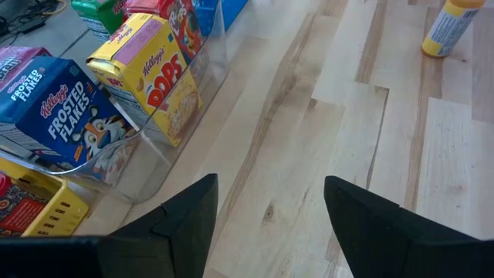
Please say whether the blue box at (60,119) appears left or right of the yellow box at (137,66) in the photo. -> Left
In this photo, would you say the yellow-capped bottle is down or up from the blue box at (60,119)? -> Up
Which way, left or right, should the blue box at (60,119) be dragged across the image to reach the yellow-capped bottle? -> Right
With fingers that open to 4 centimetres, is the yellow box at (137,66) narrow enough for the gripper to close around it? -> No
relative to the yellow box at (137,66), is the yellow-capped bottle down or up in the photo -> Up
